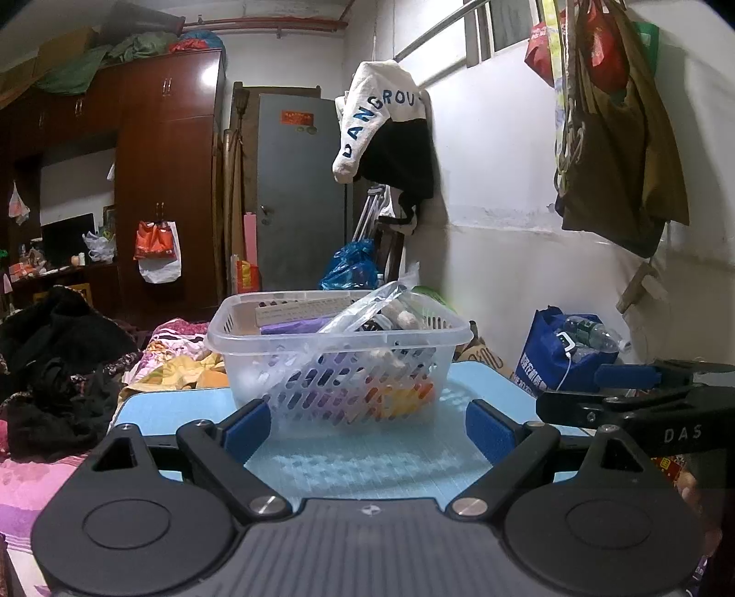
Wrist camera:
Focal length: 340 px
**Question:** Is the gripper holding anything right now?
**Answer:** No, nothing between the jaws

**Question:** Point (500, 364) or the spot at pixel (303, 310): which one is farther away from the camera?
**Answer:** Point (500, 364).

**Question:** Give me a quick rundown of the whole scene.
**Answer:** It's a cluttered room with white walls, a tall dark reddish-brown cabinet on the left and a grey door at the back. A clear plastic basket full of mixed items sits on a light blue surface in front of the gripper. Clothes hang on the right-hand wall and more fabric is piled on the left.

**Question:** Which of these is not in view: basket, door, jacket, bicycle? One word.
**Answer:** Bicycle

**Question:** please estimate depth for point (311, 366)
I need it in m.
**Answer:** ~0.33 m.

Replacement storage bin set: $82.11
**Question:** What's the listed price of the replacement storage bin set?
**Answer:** The replacement storage bin set is listed at $82.11.

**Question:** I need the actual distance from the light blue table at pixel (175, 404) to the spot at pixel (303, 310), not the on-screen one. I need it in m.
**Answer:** ~0.22 m.

